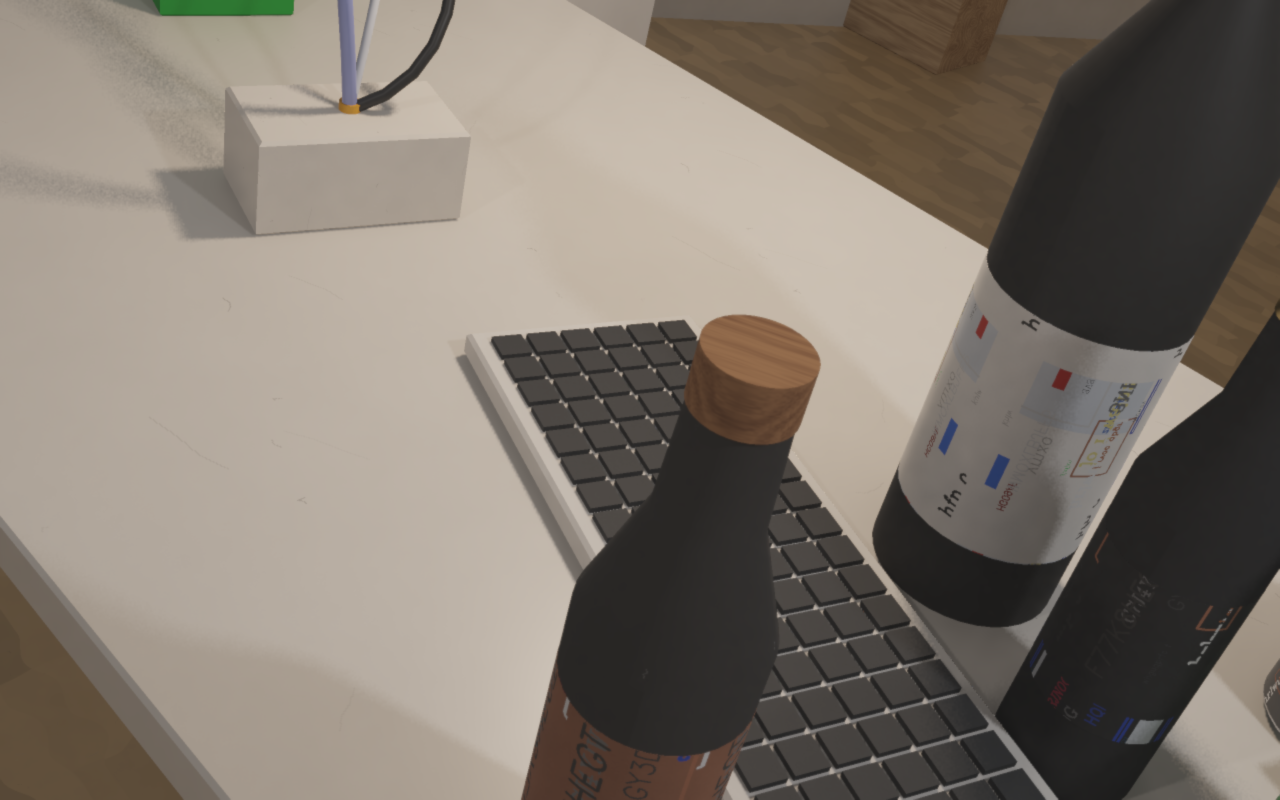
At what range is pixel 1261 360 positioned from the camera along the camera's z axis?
438 millimetres

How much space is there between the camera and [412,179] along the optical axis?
763 mm

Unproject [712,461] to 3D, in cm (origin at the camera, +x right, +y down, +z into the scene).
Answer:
(1.8, 1.5, 32.7)

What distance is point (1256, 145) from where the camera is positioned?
47.4 cm

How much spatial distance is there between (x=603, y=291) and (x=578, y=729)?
420 millimetres

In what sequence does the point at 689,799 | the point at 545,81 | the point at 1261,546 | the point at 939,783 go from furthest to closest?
1. the point at 545,81
2. the point at 939,783
3. the point at 1261,546
4. the point at 689,799

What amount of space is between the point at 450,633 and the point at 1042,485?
250 mm

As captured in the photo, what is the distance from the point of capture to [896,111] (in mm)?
3187

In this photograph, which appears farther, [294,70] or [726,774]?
[294,70]

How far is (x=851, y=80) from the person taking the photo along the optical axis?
3284 mm

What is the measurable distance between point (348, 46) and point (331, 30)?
26.8 cm

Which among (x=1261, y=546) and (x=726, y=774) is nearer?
(x=726, y=774)

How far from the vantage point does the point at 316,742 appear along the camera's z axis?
1.595 ft

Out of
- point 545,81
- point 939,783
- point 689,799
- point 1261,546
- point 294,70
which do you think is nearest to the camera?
point 689,799

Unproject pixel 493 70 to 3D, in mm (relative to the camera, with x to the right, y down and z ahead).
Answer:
(-106, -238, 972)

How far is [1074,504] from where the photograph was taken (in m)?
0.568

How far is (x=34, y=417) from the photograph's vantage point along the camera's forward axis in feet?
1.936

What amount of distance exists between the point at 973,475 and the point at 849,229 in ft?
1.154

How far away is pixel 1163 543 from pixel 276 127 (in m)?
0.495

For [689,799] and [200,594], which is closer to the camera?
[689,799]

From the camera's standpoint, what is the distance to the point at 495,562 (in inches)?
22.72

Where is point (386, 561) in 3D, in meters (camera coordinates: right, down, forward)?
(-0.106, 0.068, 0.565)
